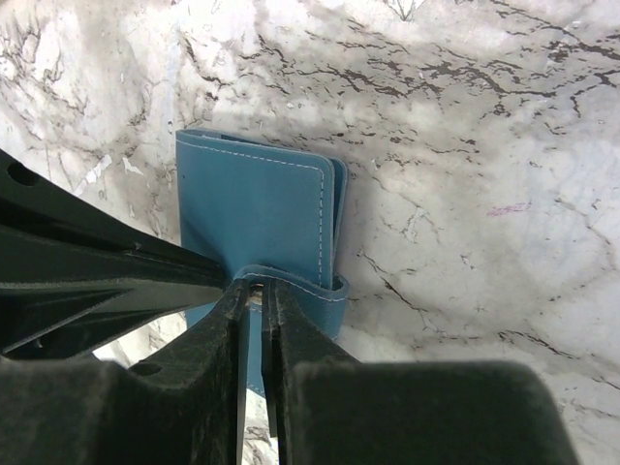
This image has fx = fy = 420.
[INFO] camera-nearest of the spot at (104, 133) and the spot at (202, 243): The spot at (202, 243)
[INFO] the spot at (77, 436) distance from viewpoint: 2.9cm
[INFO] further back: the spot at (284, 314) or the spot at (292, 282): The spot at (292, 282)
[INFO] the spot at (568, 355) depth value: 12.1cm
